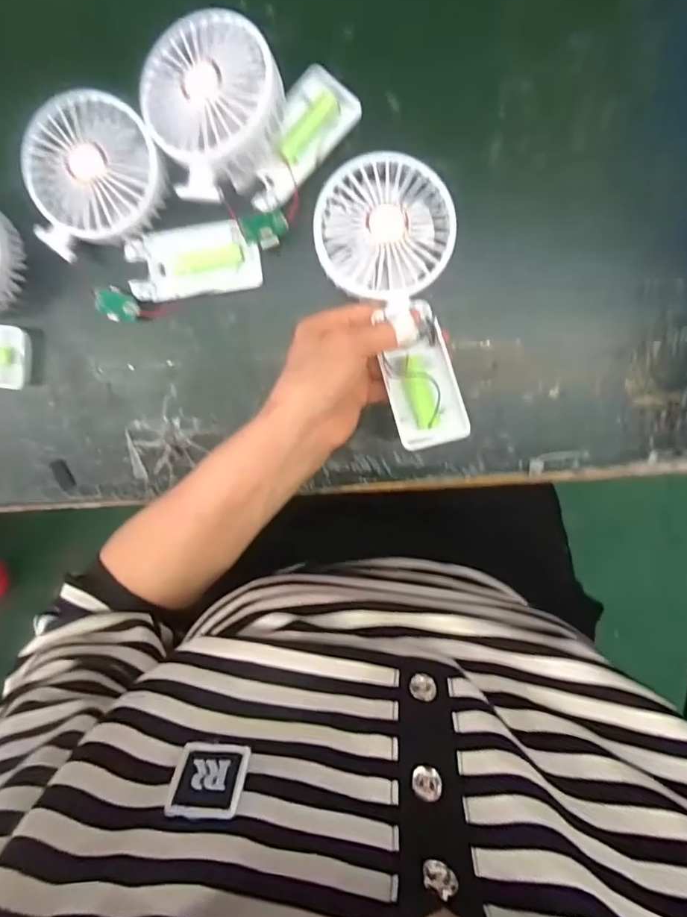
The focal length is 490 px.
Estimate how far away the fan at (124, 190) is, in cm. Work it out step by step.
Endpoints: (56, 95), (236, 292)
True span ≈ 18.3 cm
Apparent span = √((236 - 56)² + (292 - 95)²) = 267 px
Distance from the camera = focal length × true span / apparent span = 490 × 18.3 / 267 = 33.6 cm
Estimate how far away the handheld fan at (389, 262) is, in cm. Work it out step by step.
Endpoints: (384, 152), (406, 449)
True span ≈ 19.2 cm
Apparent span = √((406 - 384)² + (449 - 152)²) = 298 px
Distance from the camera = focal length × true span / apparent span = 490 × 19.2 / 298 = 31.6 cm
